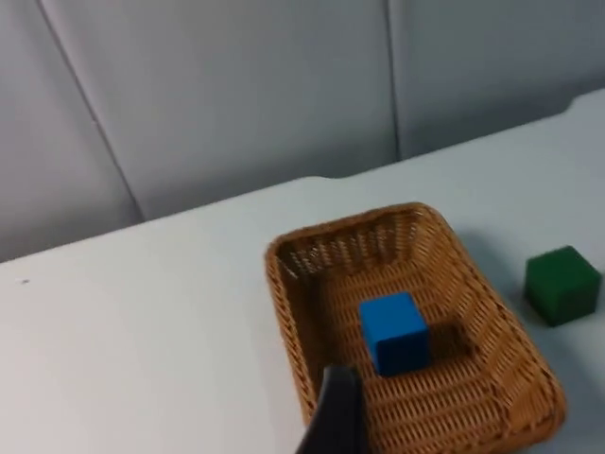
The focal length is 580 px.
The surface at 420,118 or the blue cube near 392,331: which one is farther away from the camera? surface at 420,118
Find the distance between the surface at 352,147 and the blue cube near 392,331. Use cm. Digits only. 41.7
Measure the surface at 185,48 to the basket near 284,303, straight line. Use cm. Digits only. 36.5
Estimate how far from the lens the basket near 284,303 is. Use cm. Digits only. 56.2
